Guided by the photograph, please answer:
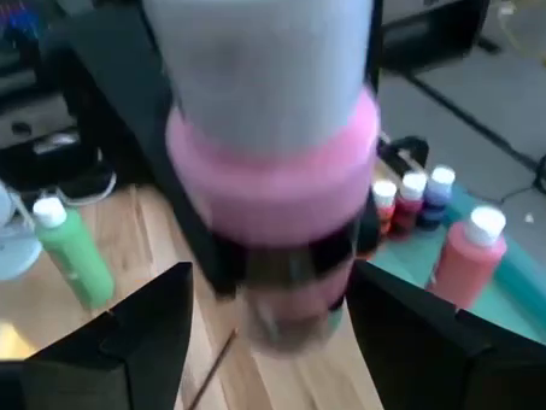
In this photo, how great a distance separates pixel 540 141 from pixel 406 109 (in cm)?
66.4

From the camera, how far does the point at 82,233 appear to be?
0.418 m

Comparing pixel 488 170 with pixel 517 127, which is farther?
pixel 517 127

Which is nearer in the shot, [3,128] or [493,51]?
[3,128]

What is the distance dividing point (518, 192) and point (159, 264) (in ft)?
5.827

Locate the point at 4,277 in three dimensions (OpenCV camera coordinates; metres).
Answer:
(-0.378, 0.103, 0.514)

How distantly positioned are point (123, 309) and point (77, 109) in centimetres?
7.1

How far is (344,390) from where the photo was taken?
41.4 centimetres

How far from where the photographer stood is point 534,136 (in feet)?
6.818

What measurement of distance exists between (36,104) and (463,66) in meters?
2.966

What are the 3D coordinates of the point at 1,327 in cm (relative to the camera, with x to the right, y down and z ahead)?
(-23.5, 10.6, 31.6)

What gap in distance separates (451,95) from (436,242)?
2.127m

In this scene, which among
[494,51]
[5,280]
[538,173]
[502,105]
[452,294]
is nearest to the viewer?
[452,294]

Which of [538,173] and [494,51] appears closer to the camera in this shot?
[538,173]

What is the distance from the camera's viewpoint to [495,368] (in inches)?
2.21

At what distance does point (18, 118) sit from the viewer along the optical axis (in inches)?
4.94

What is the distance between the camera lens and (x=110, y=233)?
57.9 centimetres

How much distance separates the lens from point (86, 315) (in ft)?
1.567

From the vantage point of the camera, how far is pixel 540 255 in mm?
1561

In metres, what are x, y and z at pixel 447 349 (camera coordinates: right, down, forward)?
(0.028, 0.023, 0.065)

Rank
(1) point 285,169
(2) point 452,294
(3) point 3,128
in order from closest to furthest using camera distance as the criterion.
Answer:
1. (1) point 285,169
2. (3) point 3,128
3. (2) point 452,294

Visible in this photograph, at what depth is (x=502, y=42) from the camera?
9.342 feet

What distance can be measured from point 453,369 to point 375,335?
2.7cm
